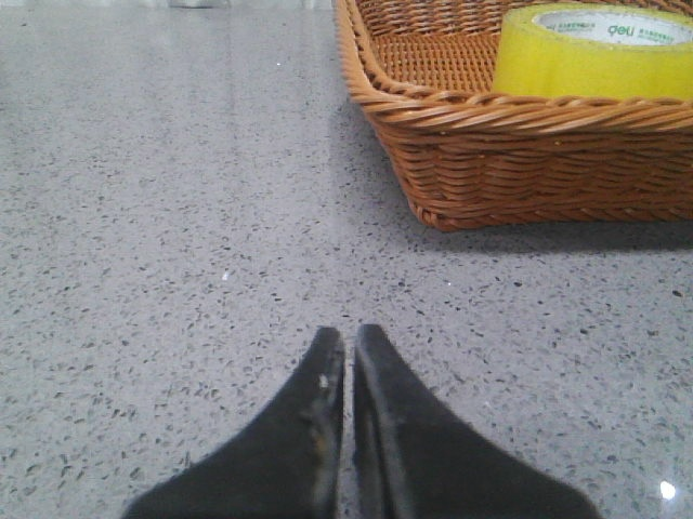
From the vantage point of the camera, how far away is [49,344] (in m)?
0.180

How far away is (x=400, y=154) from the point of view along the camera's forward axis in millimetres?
205

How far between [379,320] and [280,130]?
17.0cm

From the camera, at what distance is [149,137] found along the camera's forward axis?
31.3 centimetres

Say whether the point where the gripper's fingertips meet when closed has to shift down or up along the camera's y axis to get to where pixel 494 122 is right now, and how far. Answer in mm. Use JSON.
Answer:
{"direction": "up", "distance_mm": 71}

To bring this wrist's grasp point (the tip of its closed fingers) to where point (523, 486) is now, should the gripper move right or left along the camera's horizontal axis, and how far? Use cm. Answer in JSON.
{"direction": "right", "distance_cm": 1.9}

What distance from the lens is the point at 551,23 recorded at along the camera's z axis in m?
0.307

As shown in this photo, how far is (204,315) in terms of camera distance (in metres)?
0.192

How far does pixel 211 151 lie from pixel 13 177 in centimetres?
9.8

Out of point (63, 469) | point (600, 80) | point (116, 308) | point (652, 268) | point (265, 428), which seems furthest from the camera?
point (600, 80)

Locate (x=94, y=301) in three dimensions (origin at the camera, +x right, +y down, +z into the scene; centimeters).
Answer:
(-9.3, 2.3, 19.7)

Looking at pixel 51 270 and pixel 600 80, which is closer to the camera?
pixel 51 270

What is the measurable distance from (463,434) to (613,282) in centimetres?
16.2

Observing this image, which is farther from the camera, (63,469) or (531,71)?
(531,71)

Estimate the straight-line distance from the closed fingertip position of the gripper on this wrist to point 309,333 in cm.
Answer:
7.0

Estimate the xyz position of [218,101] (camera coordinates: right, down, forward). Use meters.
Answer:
(-0.087, -0.093, 0.362)

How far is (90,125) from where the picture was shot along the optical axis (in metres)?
0.325

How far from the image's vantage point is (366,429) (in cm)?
8.9

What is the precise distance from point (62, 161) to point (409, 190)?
18.9 cm

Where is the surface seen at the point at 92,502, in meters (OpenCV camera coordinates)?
(-0.064, 0.067, 0.136)

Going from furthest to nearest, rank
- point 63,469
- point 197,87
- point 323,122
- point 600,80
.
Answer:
1. point 197,87
2. point 323,122
3. point 600,80
4. point 63,469

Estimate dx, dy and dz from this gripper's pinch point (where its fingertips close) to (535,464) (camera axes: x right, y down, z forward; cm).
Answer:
(5.1, 2.8, 2.9)

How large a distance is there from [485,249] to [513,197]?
0.025 m

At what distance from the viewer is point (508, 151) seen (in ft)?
0.634

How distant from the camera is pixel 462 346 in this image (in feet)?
0.592

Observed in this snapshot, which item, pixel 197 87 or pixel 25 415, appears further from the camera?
pixel 197 87

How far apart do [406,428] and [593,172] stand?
0.166 m
